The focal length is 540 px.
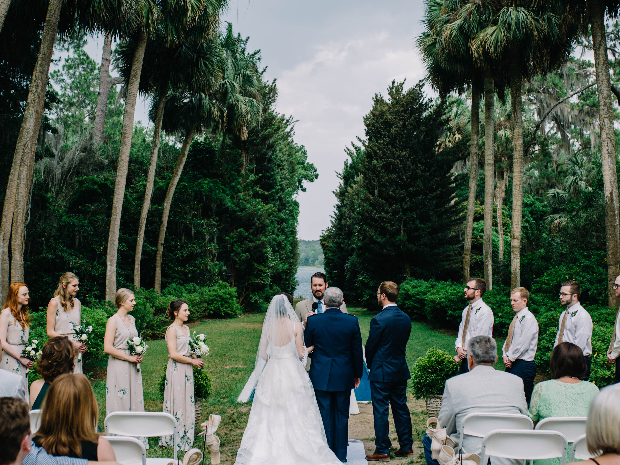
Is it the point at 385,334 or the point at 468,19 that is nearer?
the point at 385,334

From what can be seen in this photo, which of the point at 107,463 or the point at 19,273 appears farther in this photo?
the point at 19,273

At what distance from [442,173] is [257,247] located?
1036cm

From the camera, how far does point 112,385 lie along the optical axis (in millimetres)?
6324

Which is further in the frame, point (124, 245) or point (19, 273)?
point (124, 245)

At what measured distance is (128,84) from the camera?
55.0 ft

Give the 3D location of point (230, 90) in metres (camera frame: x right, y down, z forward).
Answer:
(-3.47, -6.23, 23.28)

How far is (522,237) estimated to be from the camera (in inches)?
1090

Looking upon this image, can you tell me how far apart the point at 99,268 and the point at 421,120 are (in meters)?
16.6

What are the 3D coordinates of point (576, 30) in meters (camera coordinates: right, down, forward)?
(8.02, -6.08, 16.03)

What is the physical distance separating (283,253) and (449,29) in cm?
1921

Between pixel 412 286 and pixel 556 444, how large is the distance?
2046cm

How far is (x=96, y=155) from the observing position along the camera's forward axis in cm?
2399

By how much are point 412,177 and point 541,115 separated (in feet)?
36.8

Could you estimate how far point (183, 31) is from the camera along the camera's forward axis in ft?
54.1

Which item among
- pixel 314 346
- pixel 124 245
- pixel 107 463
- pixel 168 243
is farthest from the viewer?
pixel 168 243

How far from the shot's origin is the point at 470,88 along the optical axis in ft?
70.8

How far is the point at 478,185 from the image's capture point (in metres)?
33.3

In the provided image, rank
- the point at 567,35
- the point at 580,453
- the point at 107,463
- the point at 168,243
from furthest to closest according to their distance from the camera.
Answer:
the point at 168,243 → the point at 567,35 → the point at 580,453 → the point at 107,463

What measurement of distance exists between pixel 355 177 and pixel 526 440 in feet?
109

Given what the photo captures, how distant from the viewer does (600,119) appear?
12962 millimetres

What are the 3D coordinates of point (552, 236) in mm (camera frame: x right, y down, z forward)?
(10279, 135, 22935)

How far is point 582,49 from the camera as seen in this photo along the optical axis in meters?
23.7
